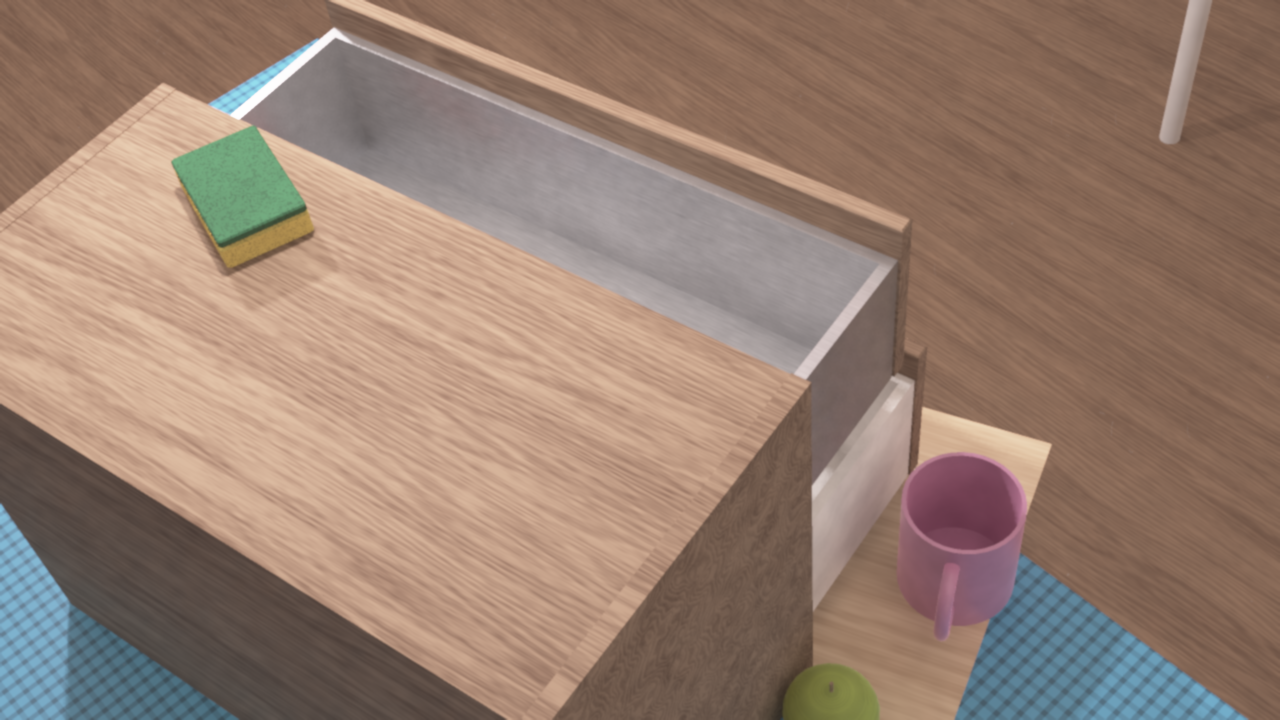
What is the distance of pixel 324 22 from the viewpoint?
8.531 ft

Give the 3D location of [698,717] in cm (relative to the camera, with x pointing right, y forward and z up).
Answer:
(3.4, 91.6, -20.7)

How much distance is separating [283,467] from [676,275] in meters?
0.349

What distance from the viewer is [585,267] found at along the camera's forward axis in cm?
112.2

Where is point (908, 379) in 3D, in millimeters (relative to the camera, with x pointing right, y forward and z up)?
(185, 1088, -13)

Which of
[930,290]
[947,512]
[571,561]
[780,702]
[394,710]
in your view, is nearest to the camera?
[571,561]

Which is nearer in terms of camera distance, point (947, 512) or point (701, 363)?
point (701, 363)

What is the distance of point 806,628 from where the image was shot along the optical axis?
40.65 inches

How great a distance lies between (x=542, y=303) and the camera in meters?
0.900

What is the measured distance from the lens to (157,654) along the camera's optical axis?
44.03 inches

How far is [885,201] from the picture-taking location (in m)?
2.226

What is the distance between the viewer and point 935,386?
200.9 centimetres

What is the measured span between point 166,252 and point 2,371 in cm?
11.8

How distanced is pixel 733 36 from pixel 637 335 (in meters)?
1.688

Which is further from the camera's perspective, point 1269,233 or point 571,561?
point 1269,233

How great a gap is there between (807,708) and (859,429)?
0.749 ft

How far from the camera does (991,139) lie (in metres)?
2.287

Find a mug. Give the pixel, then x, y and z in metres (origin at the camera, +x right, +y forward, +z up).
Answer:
(961, 520), at (0.232, 1.142, -0.116)
